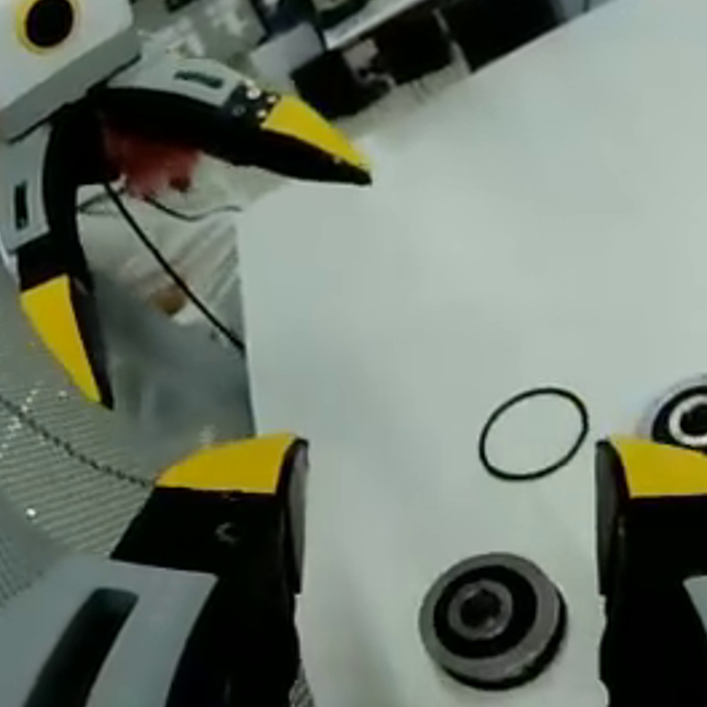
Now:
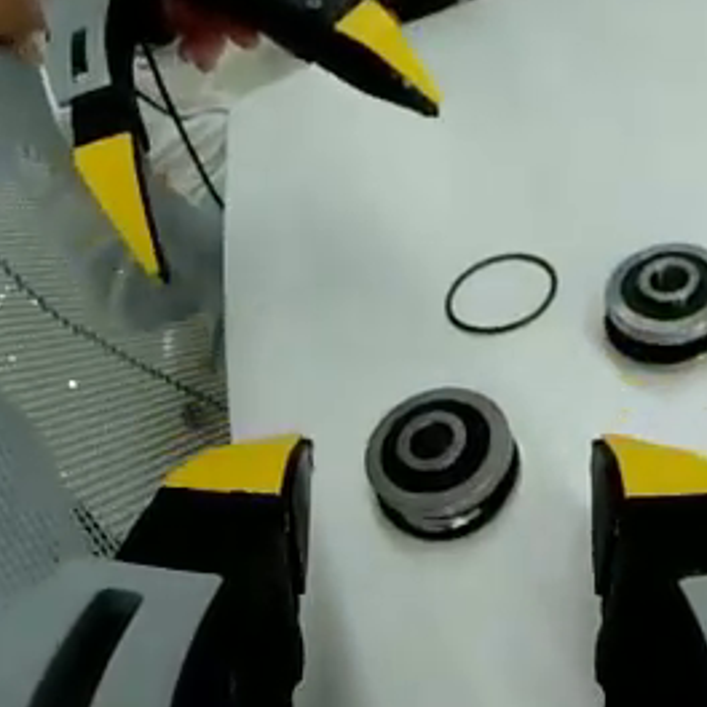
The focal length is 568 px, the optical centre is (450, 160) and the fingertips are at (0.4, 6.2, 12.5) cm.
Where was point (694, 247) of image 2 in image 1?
out of view
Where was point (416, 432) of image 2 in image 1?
[465, 601]
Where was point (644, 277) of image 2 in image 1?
[674, 419]
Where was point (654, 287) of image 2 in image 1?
[685, 431]
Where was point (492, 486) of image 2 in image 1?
[542, 646]
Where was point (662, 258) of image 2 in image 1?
[691, 396]
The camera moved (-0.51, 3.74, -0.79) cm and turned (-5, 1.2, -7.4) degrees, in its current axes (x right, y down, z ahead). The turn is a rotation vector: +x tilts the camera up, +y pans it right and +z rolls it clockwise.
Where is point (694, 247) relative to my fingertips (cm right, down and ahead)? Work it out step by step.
Same point in image 1: out of view, so can't triangulate
Depth ≈ 17.5 cm
Right of the camera ≈ 8.1 cm
Down from the camera ≈ 2.9 cm
Offset = (right, down, depth) - fingertips = (8.1, 2.9, 17.5) - (0.4, 6.2, 12.5) = (7.7, -3.3, 5.0) cm
Would closing now pinch that exact spot? no
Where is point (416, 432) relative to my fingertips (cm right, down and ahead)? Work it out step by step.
Same point in image 1: (465, 601)
Lens distortion: too large to triangulate
Depth ≈ 14.3 cm
Right of the camera ≈ -0.9 cm
Down from the camera ≈ 7.5 cm
Offset = (right, down, depth) - fingertips = (-0.9, 7.5, 14.3) - (0.4, 6.2, 12.5) = (-1.3, 1.3, 1.8) cm
Would closing now pinch that exact spot? no
